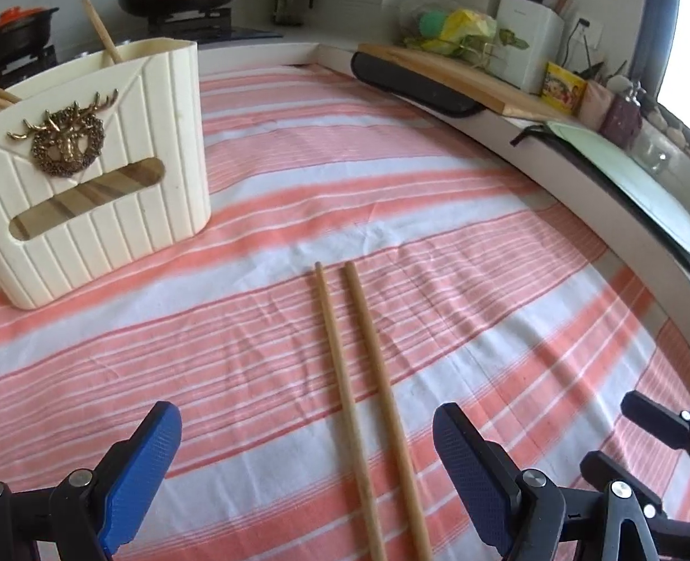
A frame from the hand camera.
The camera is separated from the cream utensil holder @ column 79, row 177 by 132 mm.
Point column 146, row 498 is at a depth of 67 mm.
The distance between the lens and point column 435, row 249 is 245 mm.
